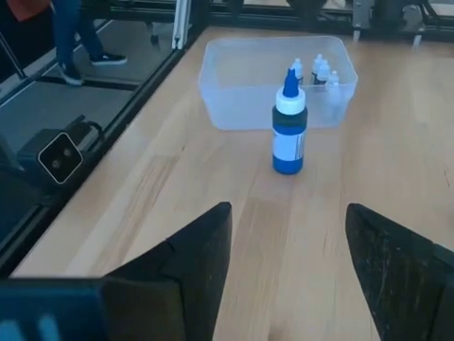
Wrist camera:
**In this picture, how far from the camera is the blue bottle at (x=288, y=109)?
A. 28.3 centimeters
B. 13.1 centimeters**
A. 28.3 centimeters

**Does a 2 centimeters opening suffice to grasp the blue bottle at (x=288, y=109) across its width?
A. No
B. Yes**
A. No

